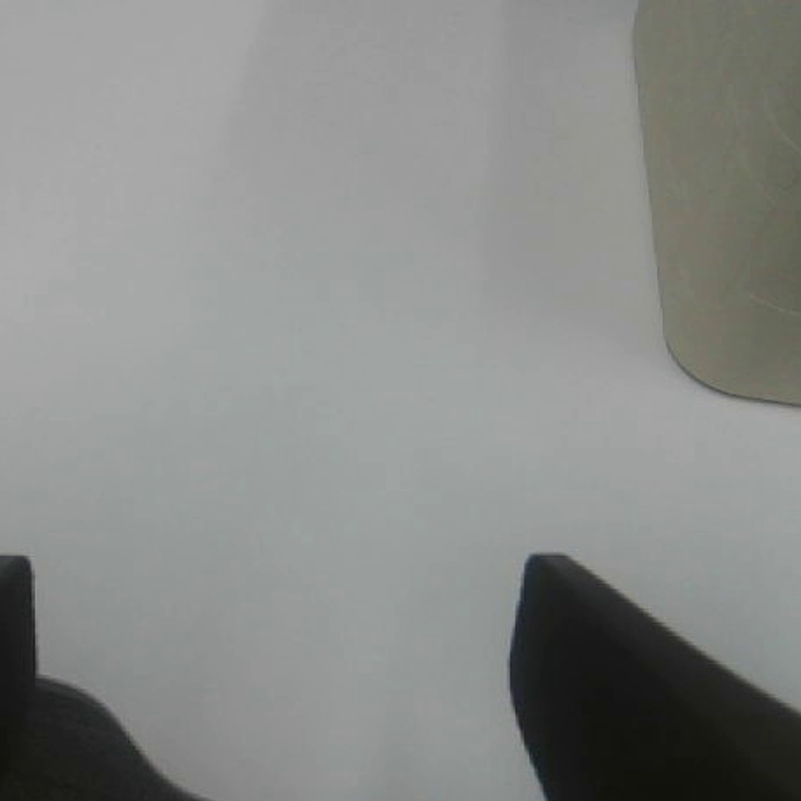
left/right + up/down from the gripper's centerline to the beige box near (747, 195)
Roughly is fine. 190 mm to the right and 20 mm up.
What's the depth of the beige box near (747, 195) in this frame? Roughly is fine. Roughly 345 mm from the viewpoint.
